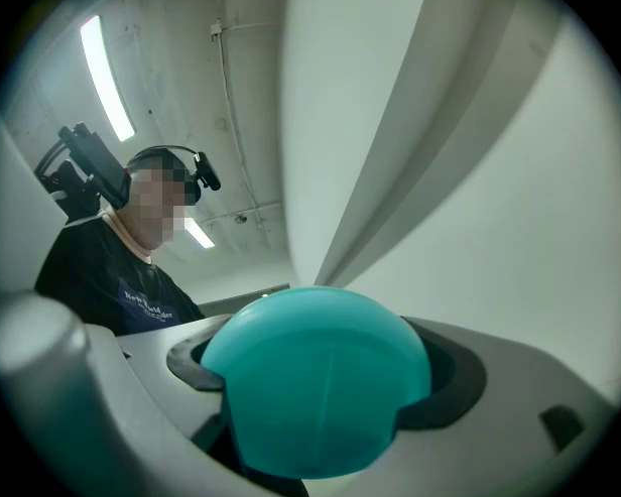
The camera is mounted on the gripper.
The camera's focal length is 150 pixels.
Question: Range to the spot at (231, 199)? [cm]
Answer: 237.3 cm

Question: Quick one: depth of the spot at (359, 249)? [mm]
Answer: 773 mm

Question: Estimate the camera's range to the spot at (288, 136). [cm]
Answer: 99.2 cm

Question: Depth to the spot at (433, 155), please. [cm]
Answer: 27.6 cm

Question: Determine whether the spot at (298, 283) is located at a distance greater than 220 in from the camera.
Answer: nope

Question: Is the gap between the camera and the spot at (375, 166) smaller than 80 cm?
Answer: yep

